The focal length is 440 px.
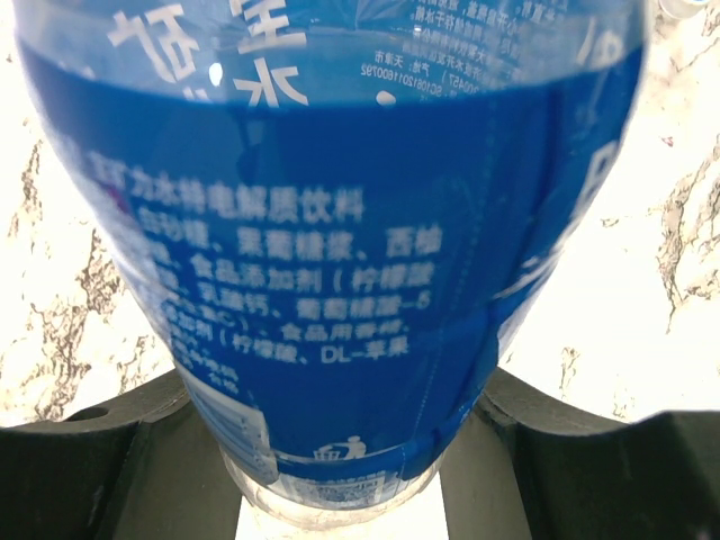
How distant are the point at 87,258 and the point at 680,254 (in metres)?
0.377

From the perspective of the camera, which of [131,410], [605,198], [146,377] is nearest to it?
[131,410]

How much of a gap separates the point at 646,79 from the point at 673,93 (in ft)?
0.068

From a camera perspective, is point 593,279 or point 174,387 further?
point 593,279

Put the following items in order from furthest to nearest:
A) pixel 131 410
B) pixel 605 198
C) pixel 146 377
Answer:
1. pixel 605 198
2. pixel 146 377
3. pixel 131 410

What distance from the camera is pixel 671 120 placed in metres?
0.291

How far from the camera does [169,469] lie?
7.6 cm

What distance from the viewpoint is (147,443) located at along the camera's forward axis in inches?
2.70

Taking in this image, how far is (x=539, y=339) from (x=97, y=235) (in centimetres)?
28.3

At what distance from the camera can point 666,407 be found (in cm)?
27.5

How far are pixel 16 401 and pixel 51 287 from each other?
0.070m

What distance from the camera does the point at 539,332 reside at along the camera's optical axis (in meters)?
0.276

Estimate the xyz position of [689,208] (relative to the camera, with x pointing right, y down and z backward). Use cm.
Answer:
(21.4, -4.4, -28.6)

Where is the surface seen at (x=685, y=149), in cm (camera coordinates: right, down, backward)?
(21.4, -8.4, -28.9)

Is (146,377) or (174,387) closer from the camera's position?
(174,387)

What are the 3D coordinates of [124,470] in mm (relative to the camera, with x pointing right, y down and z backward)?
(-34, 28, -62)

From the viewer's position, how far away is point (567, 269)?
0.280 metres

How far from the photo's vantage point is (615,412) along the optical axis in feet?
0.897

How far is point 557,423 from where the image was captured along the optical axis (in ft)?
0.233

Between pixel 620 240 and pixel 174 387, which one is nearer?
pixel 174 387

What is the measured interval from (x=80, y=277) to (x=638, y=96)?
379 millimetres

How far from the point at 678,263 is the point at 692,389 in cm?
8.1

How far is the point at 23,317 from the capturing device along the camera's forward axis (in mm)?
265
